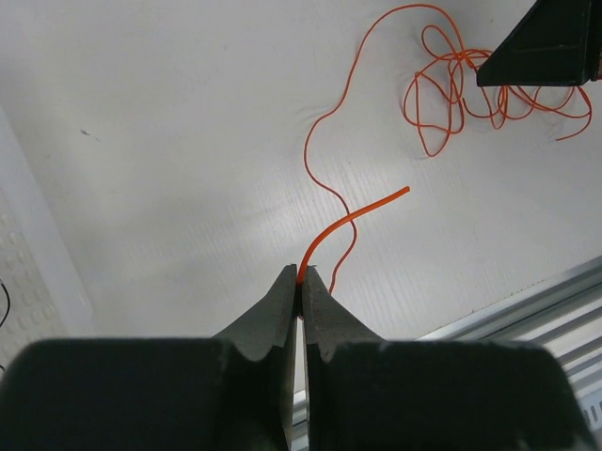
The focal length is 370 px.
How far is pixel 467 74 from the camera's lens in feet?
1.16

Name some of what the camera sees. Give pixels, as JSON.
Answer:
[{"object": "thin orange curly wire", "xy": [351, 222]}]

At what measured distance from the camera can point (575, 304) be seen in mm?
377

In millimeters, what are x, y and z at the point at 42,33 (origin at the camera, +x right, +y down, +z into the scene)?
(-208, -158, 292)

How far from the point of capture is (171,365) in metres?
0.03

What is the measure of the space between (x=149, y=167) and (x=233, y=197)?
74 millimetres

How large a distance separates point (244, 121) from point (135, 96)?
0.09 metres

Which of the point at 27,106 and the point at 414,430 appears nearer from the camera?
the point at 414,430

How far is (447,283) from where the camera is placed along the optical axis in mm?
353

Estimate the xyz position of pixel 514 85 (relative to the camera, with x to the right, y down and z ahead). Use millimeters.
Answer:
(163, -113, 281)

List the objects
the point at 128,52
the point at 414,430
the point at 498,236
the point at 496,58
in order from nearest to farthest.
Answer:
the point at 414,430
the point at 496,58
the point at 128,52
the point at 498,236

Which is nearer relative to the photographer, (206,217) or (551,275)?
(206,217)

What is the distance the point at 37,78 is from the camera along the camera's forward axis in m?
0.29

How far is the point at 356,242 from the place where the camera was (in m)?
0.34

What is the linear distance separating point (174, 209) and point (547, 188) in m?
0.36

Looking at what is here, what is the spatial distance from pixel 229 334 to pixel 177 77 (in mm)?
288

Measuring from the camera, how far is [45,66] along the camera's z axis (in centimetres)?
29.2

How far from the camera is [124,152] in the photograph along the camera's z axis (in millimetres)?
303
